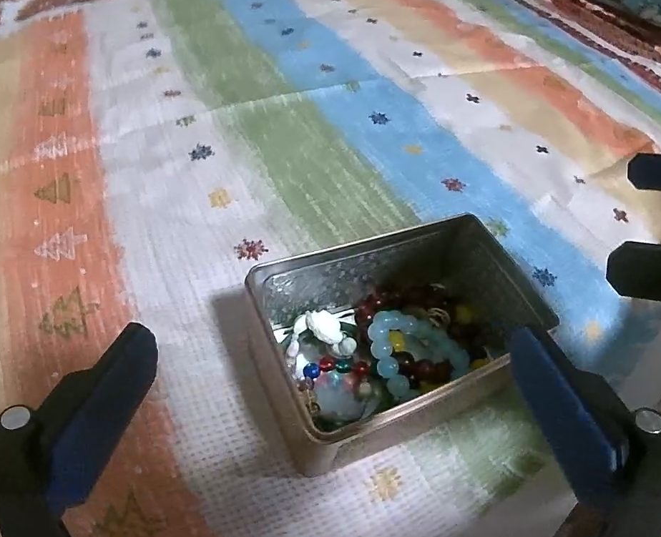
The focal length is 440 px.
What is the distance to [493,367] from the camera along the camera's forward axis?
193mm

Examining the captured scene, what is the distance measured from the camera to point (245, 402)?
234 mm

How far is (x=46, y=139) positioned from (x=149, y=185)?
14.2cm

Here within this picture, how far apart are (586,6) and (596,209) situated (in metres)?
0.952

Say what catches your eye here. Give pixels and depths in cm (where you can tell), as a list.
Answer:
- pale blue bead bracelet (408,350)
- striped cloth (297,136): 39.6 cm

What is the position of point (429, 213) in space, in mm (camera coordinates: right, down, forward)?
(80, -44, 348)

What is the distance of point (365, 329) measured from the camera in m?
0.260

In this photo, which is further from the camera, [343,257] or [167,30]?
[167,30]

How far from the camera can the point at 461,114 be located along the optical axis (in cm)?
45.9

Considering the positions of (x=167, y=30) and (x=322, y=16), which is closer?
(x=167, y=30)

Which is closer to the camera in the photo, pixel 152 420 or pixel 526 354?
pixel 526 354

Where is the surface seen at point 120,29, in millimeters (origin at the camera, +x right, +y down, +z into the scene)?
(-304, -330, 507)

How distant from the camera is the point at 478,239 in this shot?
25.2 cm

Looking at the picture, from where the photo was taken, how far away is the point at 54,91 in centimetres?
39.9

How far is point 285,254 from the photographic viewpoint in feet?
1.004

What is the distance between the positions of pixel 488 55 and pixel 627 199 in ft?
1.097

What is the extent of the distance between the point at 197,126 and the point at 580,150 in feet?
1.397

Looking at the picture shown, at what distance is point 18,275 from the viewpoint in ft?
0.834
